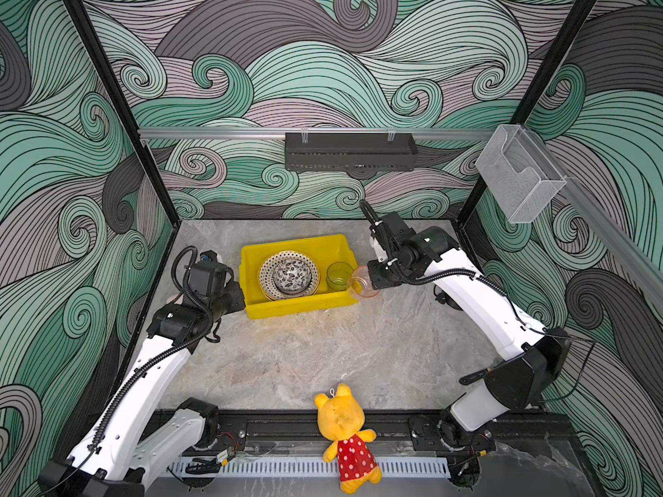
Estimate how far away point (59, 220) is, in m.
0.69
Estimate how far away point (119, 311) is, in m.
0.92
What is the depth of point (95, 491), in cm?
35.6
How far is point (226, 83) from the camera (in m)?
0.87
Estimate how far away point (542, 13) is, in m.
0.73
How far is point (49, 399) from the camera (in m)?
0.66
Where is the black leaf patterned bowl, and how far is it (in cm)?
(291, 276), 96.1 cm
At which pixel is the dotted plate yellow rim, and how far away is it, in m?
(285, 275), 0.959 m
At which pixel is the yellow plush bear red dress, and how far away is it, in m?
(341, 418), 0.703 m
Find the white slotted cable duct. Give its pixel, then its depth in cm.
(414, 466), 71.2 cm
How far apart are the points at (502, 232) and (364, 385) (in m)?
0.70
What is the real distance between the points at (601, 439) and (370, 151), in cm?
92.5
